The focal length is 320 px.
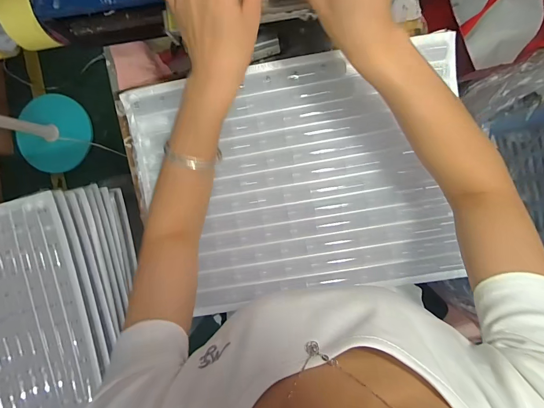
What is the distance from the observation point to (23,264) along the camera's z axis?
0.610 meters

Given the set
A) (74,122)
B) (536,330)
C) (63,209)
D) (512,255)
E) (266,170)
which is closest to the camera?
(536,330)

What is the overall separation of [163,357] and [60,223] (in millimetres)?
494

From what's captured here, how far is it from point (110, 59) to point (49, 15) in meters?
0.180

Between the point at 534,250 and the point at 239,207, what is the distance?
1.095 ft

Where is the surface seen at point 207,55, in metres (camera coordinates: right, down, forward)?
(-0.056, -0.130, 0.281)

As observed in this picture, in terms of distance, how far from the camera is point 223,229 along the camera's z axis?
0.471 m

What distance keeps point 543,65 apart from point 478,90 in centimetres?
10.6

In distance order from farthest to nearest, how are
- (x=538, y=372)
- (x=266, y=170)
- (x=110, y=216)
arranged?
(x=110, y=216) → (x=266, y=170) → (x=538, y=372)

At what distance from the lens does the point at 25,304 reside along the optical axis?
605 mm

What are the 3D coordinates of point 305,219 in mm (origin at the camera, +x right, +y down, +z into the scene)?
(48, 22, 463)

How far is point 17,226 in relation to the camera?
0.614 metres

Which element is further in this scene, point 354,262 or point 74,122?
point 74,122

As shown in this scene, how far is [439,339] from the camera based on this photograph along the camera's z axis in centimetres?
23.5

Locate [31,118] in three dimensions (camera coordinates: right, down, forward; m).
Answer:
(-0.835, -0.296, 1.117)

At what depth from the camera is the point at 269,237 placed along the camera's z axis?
18.43 inches

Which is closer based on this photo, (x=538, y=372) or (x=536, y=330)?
(x=538, y=372)

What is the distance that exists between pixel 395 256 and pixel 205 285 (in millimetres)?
274

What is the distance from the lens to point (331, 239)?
46.7 cm

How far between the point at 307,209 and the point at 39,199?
1.709 ft

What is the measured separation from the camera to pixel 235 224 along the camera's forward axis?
47.1 centimetres

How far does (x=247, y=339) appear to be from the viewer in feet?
0.837

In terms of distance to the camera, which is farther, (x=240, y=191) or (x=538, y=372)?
(x=240, y=191)
